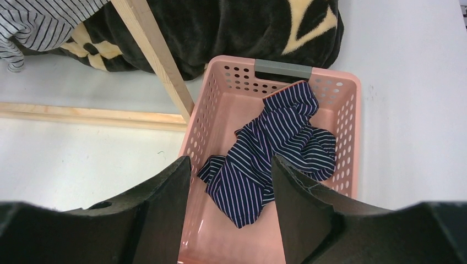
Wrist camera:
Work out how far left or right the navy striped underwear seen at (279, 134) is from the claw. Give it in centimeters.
right by 6.2 centimeters
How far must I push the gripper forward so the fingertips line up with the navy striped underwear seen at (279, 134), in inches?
4.3 inches
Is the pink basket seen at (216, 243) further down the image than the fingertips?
yes
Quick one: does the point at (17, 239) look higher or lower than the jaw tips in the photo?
lower
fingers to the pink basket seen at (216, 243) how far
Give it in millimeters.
223 millimeters
